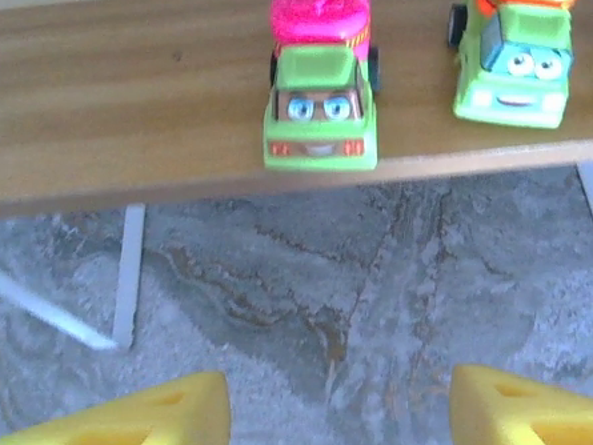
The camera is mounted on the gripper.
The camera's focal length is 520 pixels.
point (220,148) vs point (347,97) farther ... point (220,148)
point (220,148) / the pink-topped truck at (321,63) distance (cm) ... 4.3
point (291,313) depth (cm) ... 29.5
the pink-topped truck at (321,63) or point (239,403) nearer camera ... pink-topped truck at (321,63)
spatial distance point (347,97) to point (239,403) (cm) ... 20.3
depth of point (241,7) (cm) ... 17.5
point (73,153) camera depth (cm) ... 15.6
